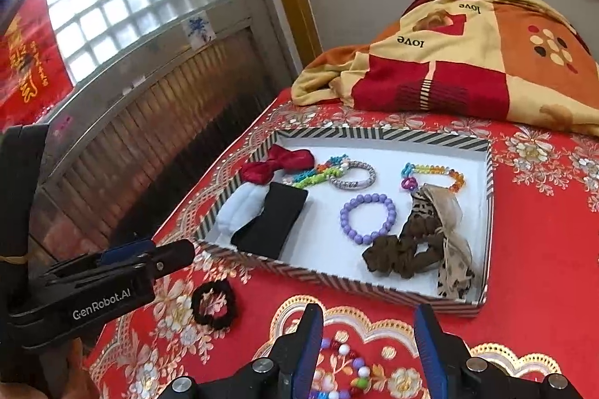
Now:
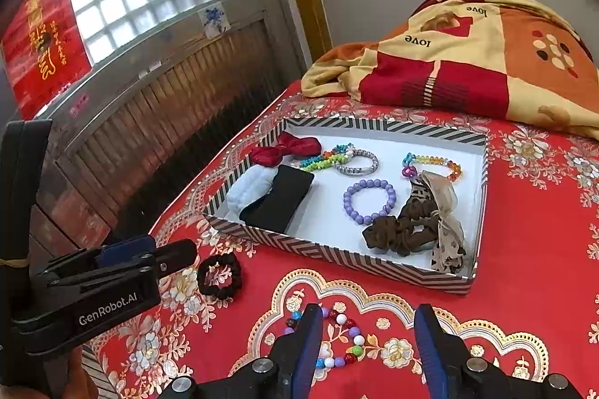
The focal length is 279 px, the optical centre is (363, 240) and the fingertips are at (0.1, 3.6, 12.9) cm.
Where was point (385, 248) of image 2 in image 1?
[387, 271]
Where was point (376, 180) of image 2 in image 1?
[375, 194]
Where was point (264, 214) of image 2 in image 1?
[257, 238]
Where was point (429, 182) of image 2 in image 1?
[431, 195]
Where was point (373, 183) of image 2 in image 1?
[371, 197]
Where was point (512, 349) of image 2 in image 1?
[525, 372]
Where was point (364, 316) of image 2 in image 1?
[368, 346]
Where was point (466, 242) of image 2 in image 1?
[473, 261]
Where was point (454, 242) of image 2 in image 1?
[462, 263]
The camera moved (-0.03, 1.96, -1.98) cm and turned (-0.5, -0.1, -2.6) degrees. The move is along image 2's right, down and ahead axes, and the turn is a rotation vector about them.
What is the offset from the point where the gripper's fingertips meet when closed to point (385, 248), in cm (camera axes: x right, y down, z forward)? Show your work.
Same point in image 1: (387, 271)
Lens distortion: small
Without the rotation = (387, 271) rotated by (0.5, 0.1, 2.6) degrees = (386, 270)
Disparity in y = 270 - 248 = 22 px
Pixels from centre = 270 - 240 = 30 px
Depth = (focal length * move down - pixels from centre * move ahead) / disparity = (279 * 1.96 - 30 * (-1.98)) / 22 = (546.84 - (-59.4)) / 22 = 606.24 / 22 = 27.6 cm
Right of the camera = (x - centre x) * depth / focal length = (385 - 363) * 27.6 / 279 = 2.2 cm
Down from the camera = (y - centre y) * depth / focal length = (248 - 240) * 27.6 / 279 = 0.8 cm
From the fingertips = (right, down, depth) - fingertips = (2.2, 0.8, 27.6) - (0.1, 3.6, 12.9) = (2.1, -2.8, 14.7) cm
Is that point where the fingertips would close? no
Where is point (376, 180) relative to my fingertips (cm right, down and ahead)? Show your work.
Same point in image 1: (375, 194)
Lens distortion: too large to triangulate
Depth by eye ≈ 34.1 cm
Right of the camera ≈ 1.6 cm
Down from the camera ≈ -7.5 cm
From the fingertips = (right, down, depth) - fingertips = (1.6, -7.5, 34.1) - (0.1, 3.6, 12.9) = (1.5, -11.1, 21.2) cm
Is that point where the fingertips would close? no
